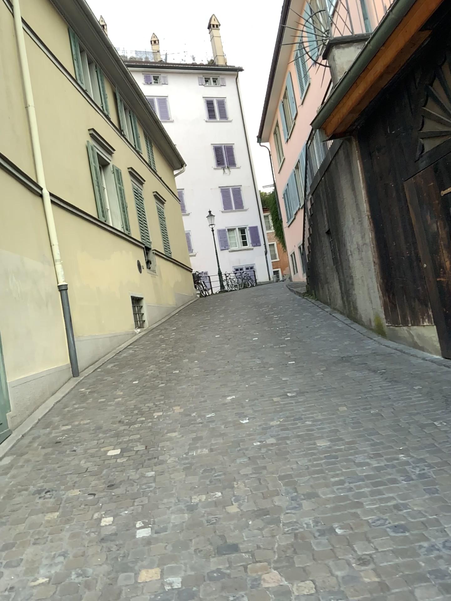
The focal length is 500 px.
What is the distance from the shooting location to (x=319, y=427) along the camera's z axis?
4.11 meters

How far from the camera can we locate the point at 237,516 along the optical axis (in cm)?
283

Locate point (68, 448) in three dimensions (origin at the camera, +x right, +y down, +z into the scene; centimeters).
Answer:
(-142, 134, 450)

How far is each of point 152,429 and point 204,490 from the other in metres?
1.57

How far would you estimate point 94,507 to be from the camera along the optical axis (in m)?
3.19

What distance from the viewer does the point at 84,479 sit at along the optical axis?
3.69 metres

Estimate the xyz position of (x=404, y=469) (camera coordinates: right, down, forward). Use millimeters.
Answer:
(1118, 1075, 3158)

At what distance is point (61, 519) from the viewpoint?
3.08m

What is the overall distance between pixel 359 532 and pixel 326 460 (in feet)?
3.07

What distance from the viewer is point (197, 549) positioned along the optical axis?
256 cm

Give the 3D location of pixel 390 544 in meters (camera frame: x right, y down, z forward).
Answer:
(0.78, 1.17, 2.39)

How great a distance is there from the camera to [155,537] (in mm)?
2725

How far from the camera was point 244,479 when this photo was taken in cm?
332

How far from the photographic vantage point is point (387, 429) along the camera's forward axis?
3.86 meters
